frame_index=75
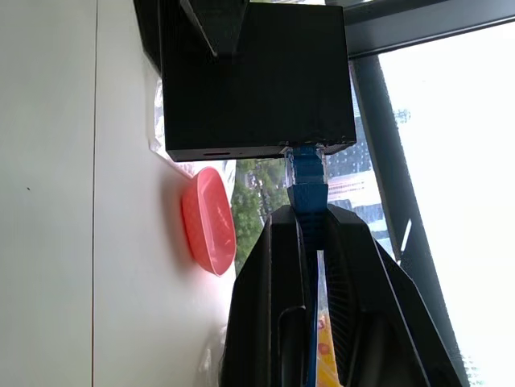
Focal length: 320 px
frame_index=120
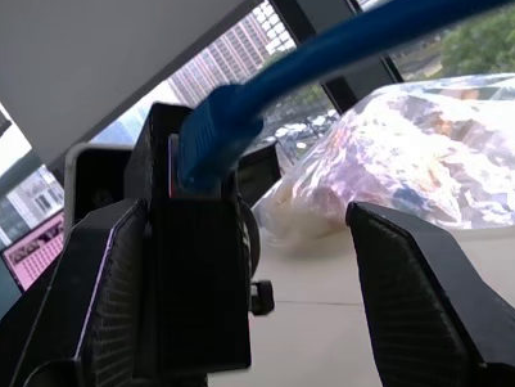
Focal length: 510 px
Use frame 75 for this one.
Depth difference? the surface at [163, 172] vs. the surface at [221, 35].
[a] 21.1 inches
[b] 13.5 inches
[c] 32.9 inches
b

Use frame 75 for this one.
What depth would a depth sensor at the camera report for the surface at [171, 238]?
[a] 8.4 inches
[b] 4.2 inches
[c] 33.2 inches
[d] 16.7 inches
d

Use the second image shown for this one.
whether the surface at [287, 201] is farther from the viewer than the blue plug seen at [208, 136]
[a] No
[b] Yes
b

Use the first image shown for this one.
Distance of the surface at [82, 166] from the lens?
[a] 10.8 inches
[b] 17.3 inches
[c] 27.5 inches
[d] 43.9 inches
a

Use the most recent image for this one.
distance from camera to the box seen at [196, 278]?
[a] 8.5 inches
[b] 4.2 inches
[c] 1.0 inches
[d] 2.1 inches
b

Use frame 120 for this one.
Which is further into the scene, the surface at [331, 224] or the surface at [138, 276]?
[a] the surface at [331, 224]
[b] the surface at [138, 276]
a

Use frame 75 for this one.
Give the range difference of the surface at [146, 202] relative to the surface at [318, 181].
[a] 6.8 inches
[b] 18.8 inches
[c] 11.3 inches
c

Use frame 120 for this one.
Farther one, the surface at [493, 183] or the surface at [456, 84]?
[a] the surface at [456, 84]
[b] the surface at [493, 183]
a

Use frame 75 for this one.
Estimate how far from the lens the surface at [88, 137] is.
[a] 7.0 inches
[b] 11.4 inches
b

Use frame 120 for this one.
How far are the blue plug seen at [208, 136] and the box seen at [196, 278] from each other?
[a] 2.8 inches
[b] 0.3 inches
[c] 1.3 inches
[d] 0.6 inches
c

